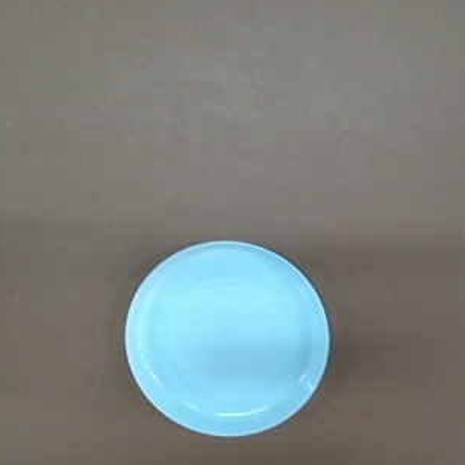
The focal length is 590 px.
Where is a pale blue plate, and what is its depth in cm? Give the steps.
Pixel: (225, 328)
Opposite edges: (126, 338), (328, 338)
Size in the image = 328 - 126 = 202 px
Actual size: about 18.5 cm
Distance from the camera = focal length * actual size / size in the image = 590 * 18.5 / 202 = 54.0 cm
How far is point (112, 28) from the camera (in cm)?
49.8
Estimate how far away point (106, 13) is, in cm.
49.5
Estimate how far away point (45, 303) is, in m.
0.554
